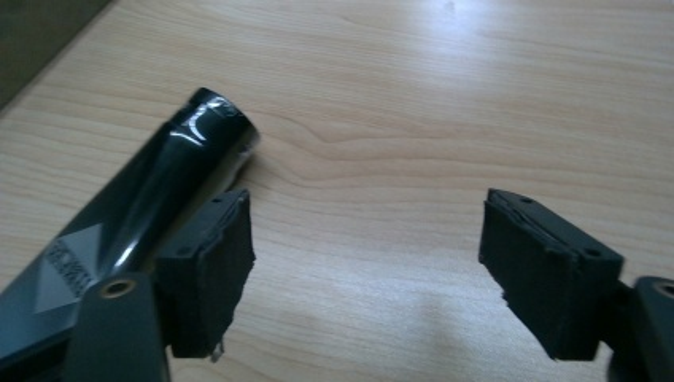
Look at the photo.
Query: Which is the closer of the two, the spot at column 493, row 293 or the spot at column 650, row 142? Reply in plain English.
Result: The spot at column 493, row 293 is closer.
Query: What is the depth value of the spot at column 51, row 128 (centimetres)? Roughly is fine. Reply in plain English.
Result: It's about 20 cm away.
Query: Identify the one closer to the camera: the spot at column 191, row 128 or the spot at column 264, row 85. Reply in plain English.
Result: The spot at column 191, row 128, I think.
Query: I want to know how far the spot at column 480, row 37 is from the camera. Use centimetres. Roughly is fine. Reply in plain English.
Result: 22 cm.
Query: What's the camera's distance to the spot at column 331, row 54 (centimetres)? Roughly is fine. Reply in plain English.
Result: It's 22 cm away.
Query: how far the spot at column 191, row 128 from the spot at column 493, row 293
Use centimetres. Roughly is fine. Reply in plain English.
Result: Looks like 14 cm.
